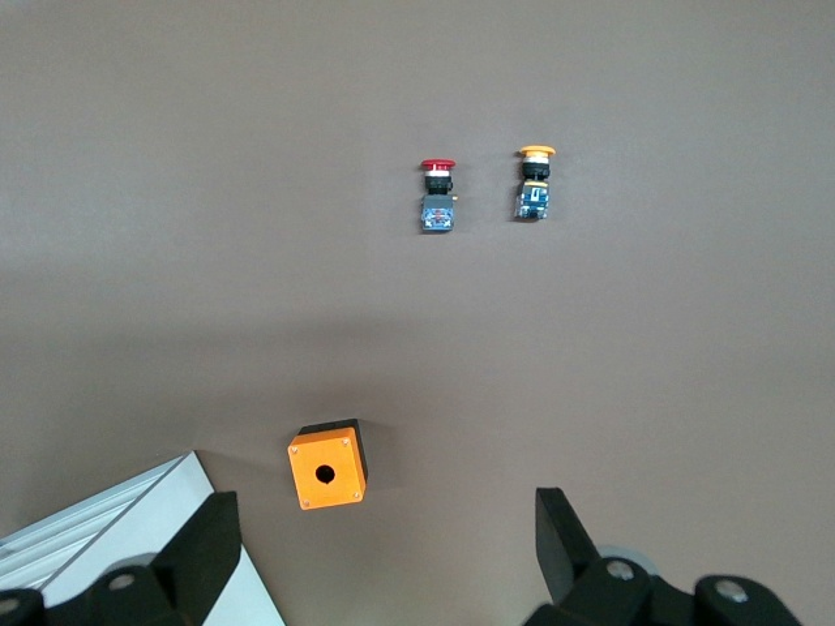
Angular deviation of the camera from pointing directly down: 8°
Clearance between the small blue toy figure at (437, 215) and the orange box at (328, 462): 236 mm
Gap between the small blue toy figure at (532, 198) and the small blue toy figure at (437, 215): 67 mm
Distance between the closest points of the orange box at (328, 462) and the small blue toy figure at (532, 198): 298 mm
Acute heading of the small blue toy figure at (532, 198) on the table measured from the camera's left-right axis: 86°
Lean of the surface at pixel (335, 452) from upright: 89°
